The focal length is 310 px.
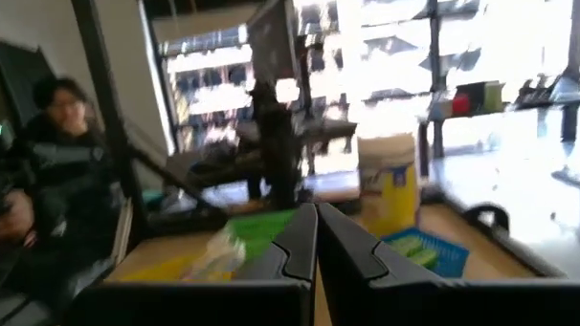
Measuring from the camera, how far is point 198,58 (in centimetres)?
336.2

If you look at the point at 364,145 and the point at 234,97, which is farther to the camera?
the point at 234,97

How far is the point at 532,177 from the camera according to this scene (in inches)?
112.51

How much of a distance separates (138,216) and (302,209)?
0.743 meters

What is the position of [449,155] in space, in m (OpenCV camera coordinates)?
(1.766, -0.085, 3.413)

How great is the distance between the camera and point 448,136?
3363 millimetres

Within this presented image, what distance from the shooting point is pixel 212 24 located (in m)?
3.260

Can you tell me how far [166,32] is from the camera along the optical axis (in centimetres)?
329.3

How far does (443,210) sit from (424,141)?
6.438ft

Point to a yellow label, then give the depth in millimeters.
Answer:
(388, 180), 523 millimeters

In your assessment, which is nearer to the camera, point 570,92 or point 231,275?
point 231,275

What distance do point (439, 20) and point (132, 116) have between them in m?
3.419

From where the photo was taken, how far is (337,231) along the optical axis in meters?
0.080

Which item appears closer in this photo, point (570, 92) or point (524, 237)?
point (524, 237)

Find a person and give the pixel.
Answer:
(44, 180)

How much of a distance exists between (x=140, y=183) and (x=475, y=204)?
733 mm

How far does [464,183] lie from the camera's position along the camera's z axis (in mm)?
2955

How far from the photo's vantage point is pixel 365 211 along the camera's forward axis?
573mm

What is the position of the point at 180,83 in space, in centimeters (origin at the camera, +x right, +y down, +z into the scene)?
(-122.0, -88.6, 343.2)
